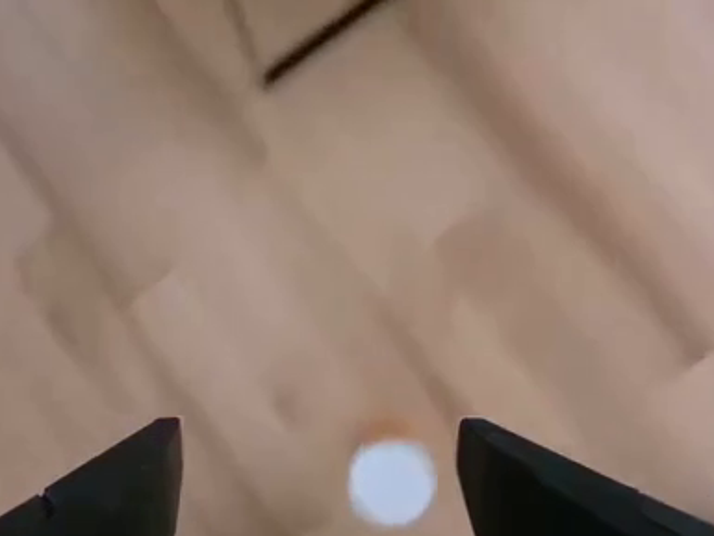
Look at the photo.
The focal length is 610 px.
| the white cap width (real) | 0.044 m |
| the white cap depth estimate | 0.317 m |
